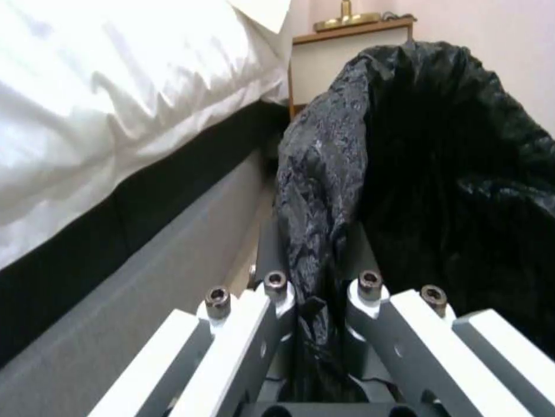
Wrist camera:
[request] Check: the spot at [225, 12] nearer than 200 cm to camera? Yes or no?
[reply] Yes
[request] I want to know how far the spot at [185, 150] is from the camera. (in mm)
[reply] 585 mm
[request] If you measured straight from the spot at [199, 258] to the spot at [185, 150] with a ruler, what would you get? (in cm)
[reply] 17.3 cm
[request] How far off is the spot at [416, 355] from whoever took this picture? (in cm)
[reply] 7.1 cm
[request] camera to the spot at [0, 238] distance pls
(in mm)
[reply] 276 mm
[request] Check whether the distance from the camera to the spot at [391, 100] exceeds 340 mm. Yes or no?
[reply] No
